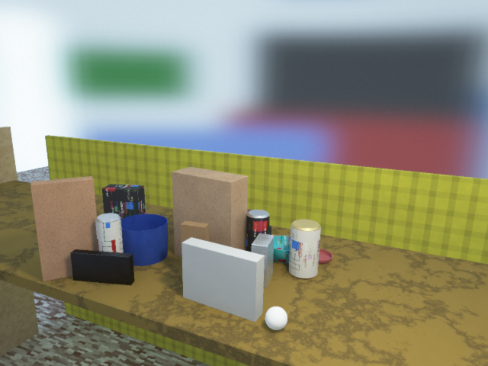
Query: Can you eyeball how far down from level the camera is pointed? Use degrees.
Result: 15
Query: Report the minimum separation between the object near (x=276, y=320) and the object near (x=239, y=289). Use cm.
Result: 2.0
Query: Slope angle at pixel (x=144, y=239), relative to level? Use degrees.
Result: 89
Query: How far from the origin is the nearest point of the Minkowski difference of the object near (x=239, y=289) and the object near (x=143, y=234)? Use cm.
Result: 15.7
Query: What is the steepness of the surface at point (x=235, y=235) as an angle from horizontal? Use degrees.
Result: 90
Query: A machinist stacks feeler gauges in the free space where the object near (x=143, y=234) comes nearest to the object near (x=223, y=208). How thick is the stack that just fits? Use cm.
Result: 1.5
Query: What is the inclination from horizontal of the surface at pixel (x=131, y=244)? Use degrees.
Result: 88
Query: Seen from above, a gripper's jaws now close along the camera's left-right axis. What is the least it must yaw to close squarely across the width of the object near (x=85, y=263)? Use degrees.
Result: 83
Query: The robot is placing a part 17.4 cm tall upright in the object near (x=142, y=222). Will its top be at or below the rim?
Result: No.
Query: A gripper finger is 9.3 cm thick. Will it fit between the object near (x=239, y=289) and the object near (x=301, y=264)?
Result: Yes.
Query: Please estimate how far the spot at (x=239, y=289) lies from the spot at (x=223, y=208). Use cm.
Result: 20.5
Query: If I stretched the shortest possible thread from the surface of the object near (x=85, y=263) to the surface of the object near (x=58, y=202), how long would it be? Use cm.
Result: 0.8
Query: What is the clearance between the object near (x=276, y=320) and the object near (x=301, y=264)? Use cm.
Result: 16.8
